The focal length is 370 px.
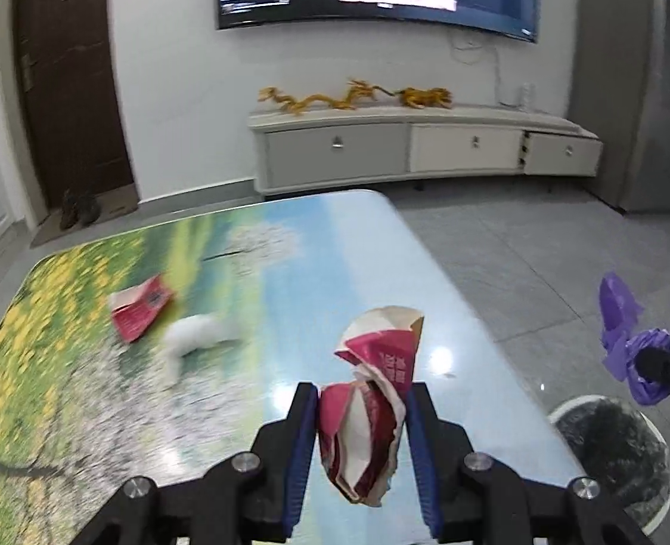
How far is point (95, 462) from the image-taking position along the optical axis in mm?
207

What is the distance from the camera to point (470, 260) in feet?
3.978

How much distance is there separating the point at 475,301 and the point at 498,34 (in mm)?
1392

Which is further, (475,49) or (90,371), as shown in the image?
(475,49)

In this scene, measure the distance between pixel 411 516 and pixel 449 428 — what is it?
0.139 meters

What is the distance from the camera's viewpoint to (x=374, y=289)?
14.16 inches

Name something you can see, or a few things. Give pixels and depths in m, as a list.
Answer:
- low media cabinet (421,148): 1.475 m

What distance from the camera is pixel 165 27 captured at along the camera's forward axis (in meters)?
1.184

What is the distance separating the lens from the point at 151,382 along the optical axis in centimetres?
27.2

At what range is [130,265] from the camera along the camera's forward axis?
424mm

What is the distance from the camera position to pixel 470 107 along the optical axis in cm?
161.6

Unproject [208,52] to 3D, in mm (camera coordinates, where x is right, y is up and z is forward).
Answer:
(-554, 944, 1301)

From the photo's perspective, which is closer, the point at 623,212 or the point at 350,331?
the point at 350,331

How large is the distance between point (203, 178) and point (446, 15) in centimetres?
137.2

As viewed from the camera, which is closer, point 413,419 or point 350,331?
point 413,419

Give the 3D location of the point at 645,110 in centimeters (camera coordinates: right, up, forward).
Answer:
(154.4, 87.5, 121.8)

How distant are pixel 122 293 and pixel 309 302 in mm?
188

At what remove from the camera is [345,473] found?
0.318 ft
